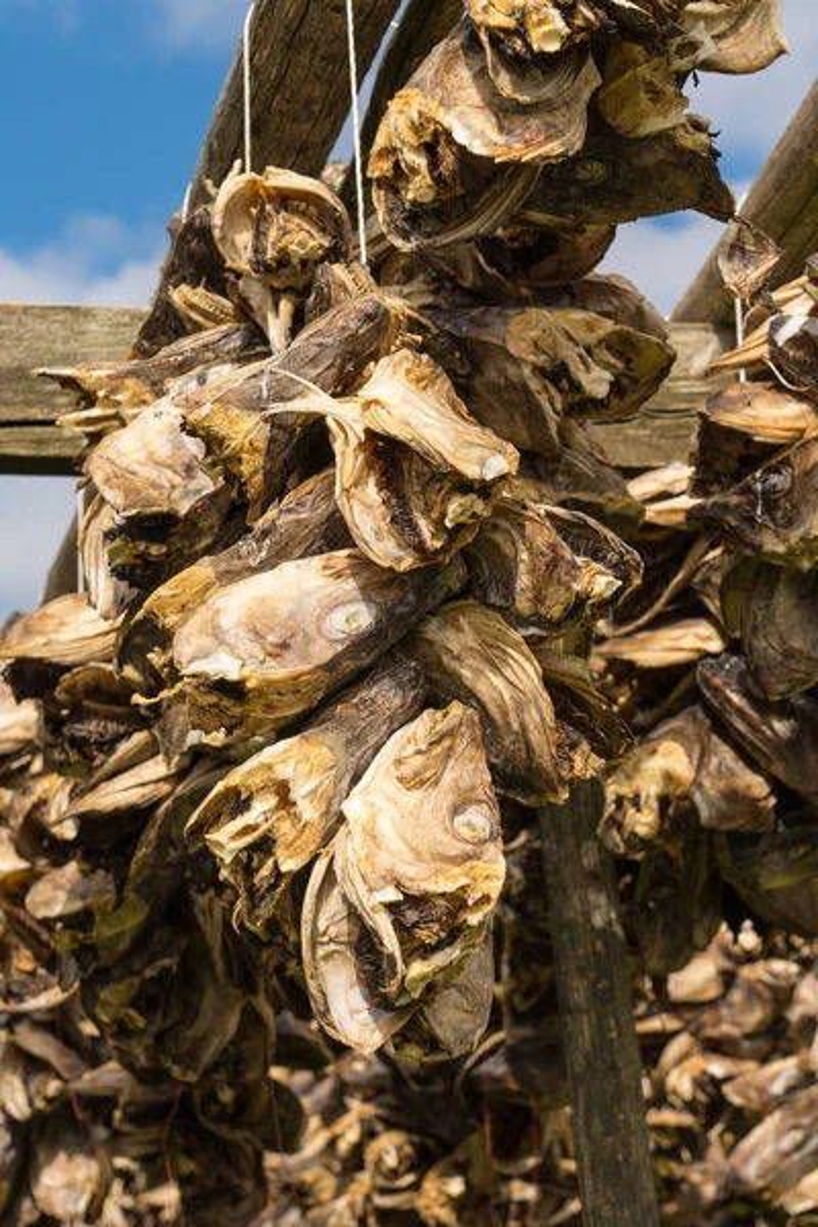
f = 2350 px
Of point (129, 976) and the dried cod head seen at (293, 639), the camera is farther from point (129, 976).
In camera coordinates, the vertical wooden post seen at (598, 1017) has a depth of 2.79 meters.
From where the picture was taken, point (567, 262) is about 2.22 meters away.
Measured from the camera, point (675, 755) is 2.50 meters away.
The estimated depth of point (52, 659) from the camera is 2.42 meters.
